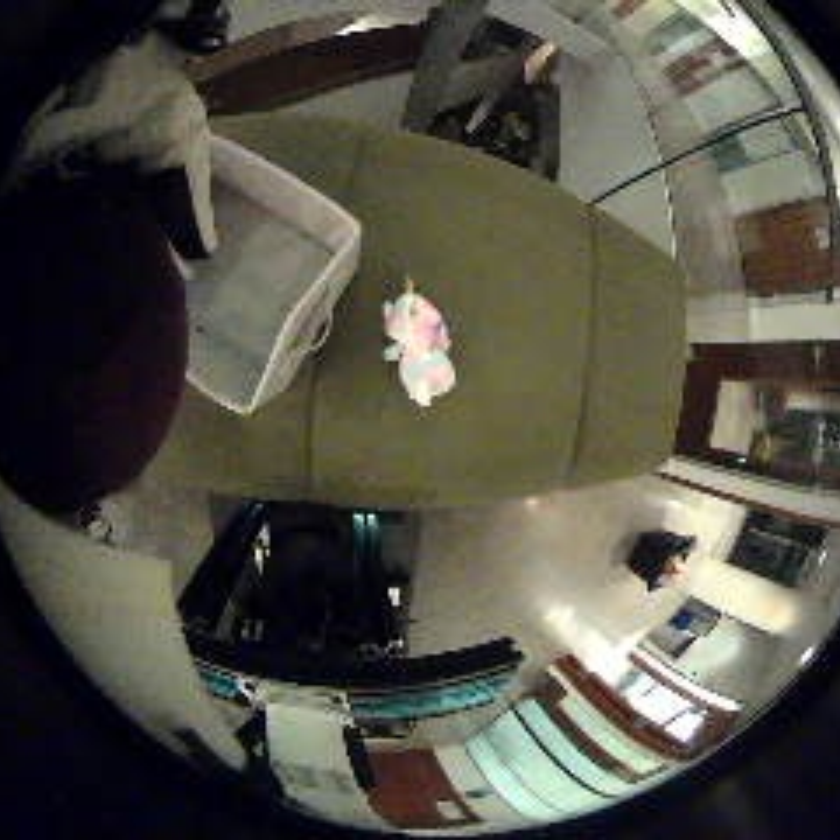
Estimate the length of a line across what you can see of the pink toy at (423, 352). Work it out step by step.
Real size ≈ 14.0 cm
Edge pixels: (393, 303), (446, 389)
Apparent size = √((446 - 393)² + (389 - 303)²) = 101 px
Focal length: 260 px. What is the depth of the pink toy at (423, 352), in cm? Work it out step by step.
Distance from the camera = focal length · real size / apparent size = 260 · 14.0 / 101 = 36.0 cm
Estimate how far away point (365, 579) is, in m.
0.322
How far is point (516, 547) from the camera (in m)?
1.089
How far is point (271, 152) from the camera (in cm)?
34.8
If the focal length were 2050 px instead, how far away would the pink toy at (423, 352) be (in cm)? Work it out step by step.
Distance from the camera = focal length · real size / apparent size = 2050 · 14.0 / 101 = 284.2 cm
